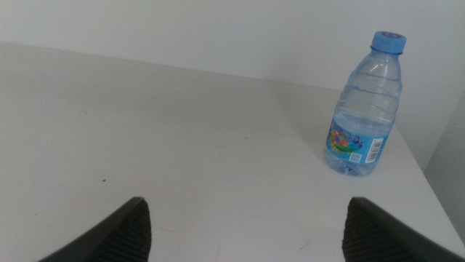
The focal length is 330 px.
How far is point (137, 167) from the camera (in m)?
0.381
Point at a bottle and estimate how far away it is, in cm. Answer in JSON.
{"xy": [367, 105], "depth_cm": 35.8}
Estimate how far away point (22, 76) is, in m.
0.543
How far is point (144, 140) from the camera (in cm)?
42.8
